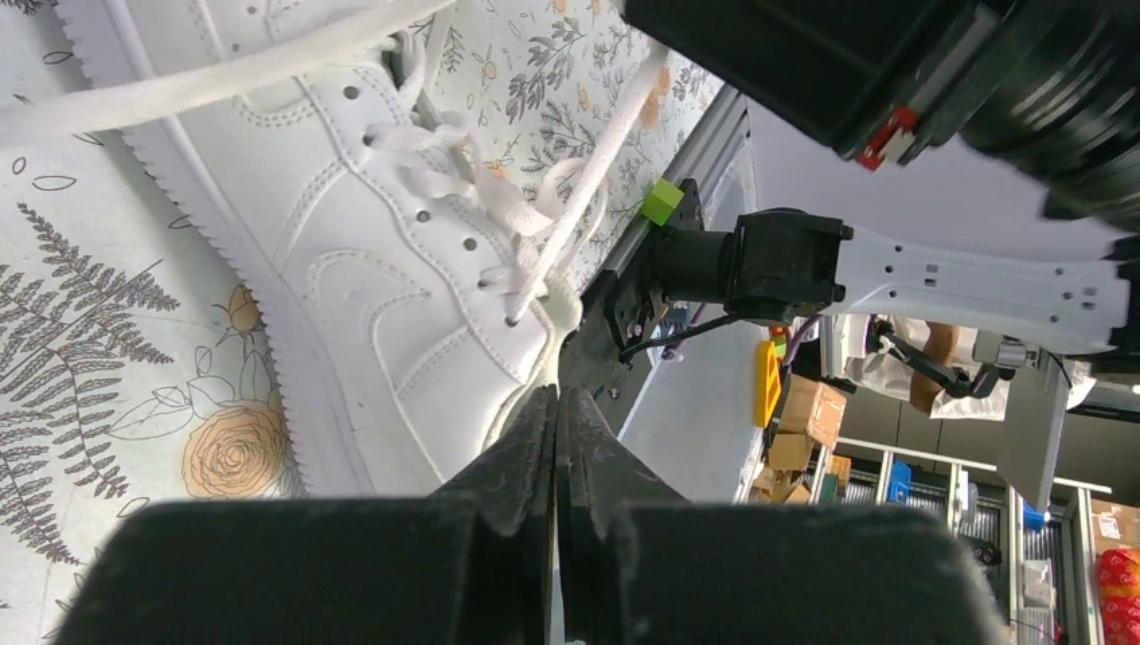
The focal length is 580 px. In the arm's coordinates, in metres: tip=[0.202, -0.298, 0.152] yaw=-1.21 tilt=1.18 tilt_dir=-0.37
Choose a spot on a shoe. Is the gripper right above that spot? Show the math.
Shoe: pixel (299, 147)
Spot straight below the gripper: (376, 372)
Error right in the picture ~ -0.018 m
Error up in the picture ~ 0.069 m
Picture right, in the arm's axes = (cos(yaw), sin(yaw)) = (cos(-1.21), sin(-1.21)) = (0.353, -0.936)
Picture up, in the arm's axes = (-sin(yaw), cos(yaw)) = (0.936, 0.353)
Move = error right * picture right + error up * picture up = -0.018 * (0.353, -0.936) + 0.069 * (0.936, 0.353) = (0.058, 0.041) m
Goal = tip + move = (0.202, -0.298) + (0.058, 0.041) = (0.260, -0.257) m
Length of the move = sqrt(0.058**2 + 0.041**2) = 0.071 m
Lined up (within 0.02 m)? 0.071 >= 0.02, so no
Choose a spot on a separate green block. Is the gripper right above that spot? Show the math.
Separate green block: pixel (663, 200)
Spot straight below the gripper: (376, 372)
Error right in the picture ~ 0.348 m
Error up in the picture ~ 0.087 m
Picture right, in the arm's axes = (cos(yaw), sin(yaw)) = (cos(-1.21), sin(-1.21)) = (0.353, -0.936)
Picture up, in the arm's axes = (-sin(yaw), cos(yaw)) = (0.936, 0.353)
Move = error right * picture right + error up * picture up = 0.348 * (0.353, -0.936) + 0.087 * (0.936, 0.353) = (0.204, -0.295) m
Goal = tip + move = (0.202, -0.298) + (0.204, -0.295) = (0.406, -0.593) m
Length of the move = sqrt(0.204**2 + (-0.295)**2) = 0.359 m
Lined up (within 0.02 m)? 0.359 >= 0.02, so no
